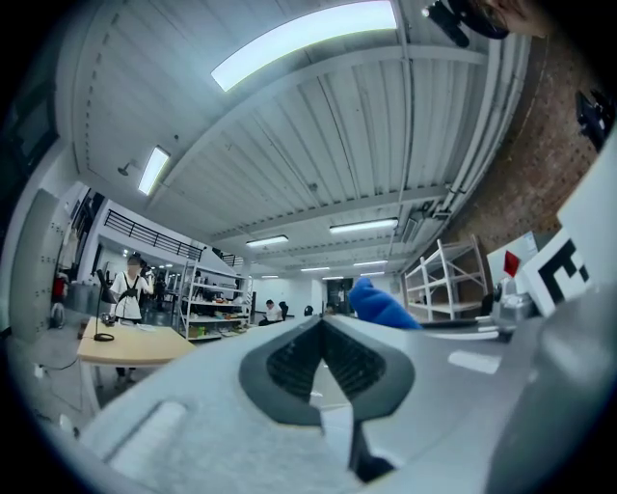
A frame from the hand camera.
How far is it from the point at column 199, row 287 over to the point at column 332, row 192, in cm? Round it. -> Approx. 378 centimeters
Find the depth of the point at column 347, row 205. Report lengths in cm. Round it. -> Approx. 232 centimeters
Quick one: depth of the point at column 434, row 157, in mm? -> Approx. 1352 millimeters
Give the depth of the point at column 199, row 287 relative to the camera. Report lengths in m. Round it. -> Approx. 3.00 meters
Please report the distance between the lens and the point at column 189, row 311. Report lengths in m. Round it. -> Approx. 2.40 meters
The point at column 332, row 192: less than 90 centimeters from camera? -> No
